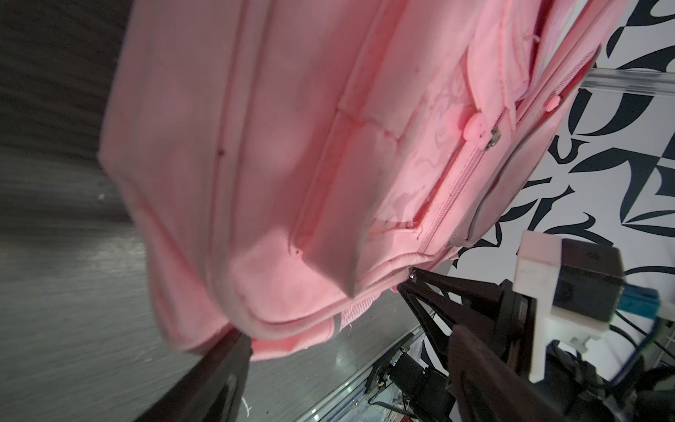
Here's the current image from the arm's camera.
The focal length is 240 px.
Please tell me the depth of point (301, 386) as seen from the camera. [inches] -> The camera is 11.0 in from point (301, 386).
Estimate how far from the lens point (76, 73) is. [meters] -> Around 0.077 m.
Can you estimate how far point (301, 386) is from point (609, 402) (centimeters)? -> Around 26.1 cm.
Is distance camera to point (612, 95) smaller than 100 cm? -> Yes
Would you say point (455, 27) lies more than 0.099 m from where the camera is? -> No
